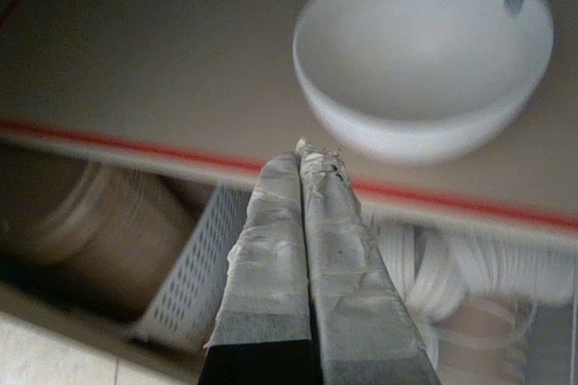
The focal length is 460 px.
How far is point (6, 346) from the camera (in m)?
0.814
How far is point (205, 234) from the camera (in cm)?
54.0
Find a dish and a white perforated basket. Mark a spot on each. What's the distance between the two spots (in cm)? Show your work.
Dish: at (422, 52), depth: about 27.0 cm
White perforated basket: at (189, 271), depth: about 54.6 cm
Offset in the image plane: about 25.8 cm
Depth offset = 54.6 - 27.0 = 27.6 cm
Distance = sqrt(offset in the image plane^2 + depth offset^2) = sqrt(25.8^2 + 27.6^2) = 37.8 cm
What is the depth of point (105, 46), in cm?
37.4
